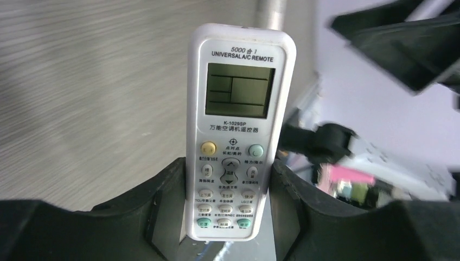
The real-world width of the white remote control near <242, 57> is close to 4.5 centimetres.
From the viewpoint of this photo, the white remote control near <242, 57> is 10.2 centimetres away.
